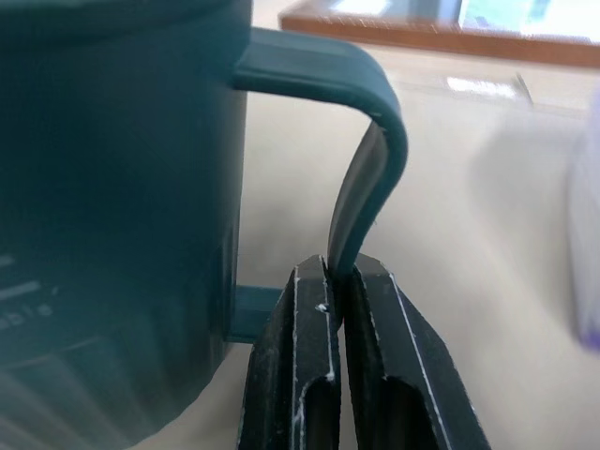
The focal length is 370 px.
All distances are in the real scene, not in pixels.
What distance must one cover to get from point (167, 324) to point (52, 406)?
0.087 feet

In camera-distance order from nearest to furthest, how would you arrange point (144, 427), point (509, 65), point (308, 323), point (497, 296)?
point (308, 323) → point (144, 427) → point (497, 296) → point (509, 65)

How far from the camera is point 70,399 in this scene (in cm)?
7.1

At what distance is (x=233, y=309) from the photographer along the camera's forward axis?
0.103m

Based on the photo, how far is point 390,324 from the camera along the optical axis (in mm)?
66

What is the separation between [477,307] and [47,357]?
11.8cm

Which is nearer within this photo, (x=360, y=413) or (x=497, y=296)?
(x=360, y=413)

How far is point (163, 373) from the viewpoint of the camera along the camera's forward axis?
0.080 meters

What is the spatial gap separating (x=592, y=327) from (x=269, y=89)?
0.122 m

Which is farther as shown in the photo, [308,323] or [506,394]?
[506,394]

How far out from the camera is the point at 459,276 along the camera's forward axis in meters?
0.130

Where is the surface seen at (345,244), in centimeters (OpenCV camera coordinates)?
(1.0, 0.4, 7.5)

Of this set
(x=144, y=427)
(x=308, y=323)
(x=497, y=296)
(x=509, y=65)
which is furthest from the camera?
(x=509, y=65)

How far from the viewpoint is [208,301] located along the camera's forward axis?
0.078m

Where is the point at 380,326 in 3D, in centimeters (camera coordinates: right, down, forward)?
(1.5, 1.8, 6.6)

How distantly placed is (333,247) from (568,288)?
0.327 ft

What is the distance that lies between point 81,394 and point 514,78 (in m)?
0.284

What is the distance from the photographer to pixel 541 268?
132 millimetres

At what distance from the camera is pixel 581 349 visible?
0.110 meters

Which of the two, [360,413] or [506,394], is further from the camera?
[506,394]

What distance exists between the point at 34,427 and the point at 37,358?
0.023 m

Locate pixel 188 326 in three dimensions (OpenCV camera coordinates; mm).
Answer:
(-22, 21, 77)

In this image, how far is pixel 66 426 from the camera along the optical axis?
0.252 feet
